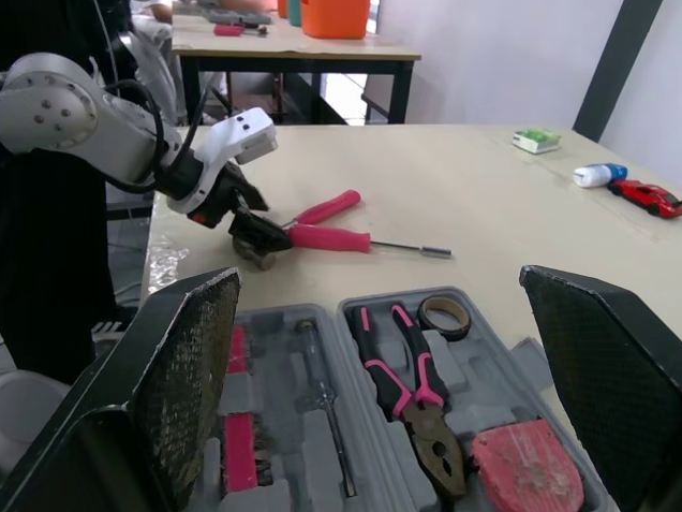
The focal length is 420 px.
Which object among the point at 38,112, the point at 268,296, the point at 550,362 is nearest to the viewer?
the point at 550,362

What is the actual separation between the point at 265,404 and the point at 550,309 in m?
0.226

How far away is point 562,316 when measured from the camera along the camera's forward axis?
0.084m

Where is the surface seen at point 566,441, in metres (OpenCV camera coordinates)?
(0.142, 0.117, 0.259)

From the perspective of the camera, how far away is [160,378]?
6.1cm

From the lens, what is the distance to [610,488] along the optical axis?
7.0cm

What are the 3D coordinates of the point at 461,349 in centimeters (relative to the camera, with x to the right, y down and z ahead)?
(9.3, 7.2, 32.4)

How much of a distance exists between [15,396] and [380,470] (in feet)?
0.980

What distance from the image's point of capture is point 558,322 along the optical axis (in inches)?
3.41

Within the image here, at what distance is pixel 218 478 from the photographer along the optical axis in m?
0.232

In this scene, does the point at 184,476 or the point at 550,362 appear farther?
the point at 550,362

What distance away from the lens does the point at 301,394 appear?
28.5 centimetres

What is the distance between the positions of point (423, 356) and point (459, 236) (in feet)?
0.672

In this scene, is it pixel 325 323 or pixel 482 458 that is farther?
pixel 325 323

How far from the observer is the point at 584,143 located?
779 millimetres

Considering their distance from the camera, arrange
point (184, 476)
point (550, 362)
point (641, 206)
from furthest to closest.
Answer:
1. point (641, 206)
2. point (550, 362)
3. point (184, 476)

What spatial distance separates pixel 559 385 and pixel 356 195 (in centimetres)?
43.8

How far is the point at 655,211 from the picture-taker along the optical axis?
543 millimetres

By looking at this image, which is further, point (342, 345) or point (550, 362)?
point (342, 345)

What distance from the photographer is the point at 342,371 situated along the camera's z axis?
0.960 ft

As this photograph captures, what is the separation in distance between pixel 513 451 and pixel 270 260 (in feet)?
0.850

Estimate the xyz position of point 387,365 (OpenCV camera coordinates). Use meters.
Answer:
(0.033, 0.078, 0.300)

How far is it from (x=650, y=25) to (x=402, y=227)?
672 millimetres
